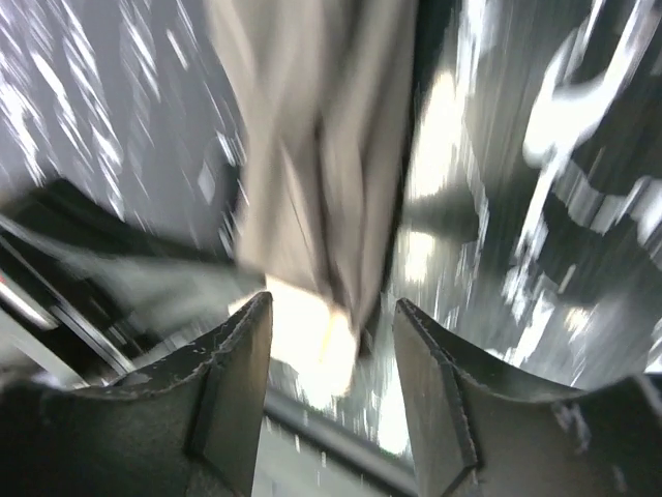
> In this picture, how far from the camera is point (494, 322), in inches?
6.4 in.
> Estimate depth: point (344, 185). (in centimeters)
15.9 cm.
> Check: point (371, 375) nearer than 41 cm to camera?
Yep.
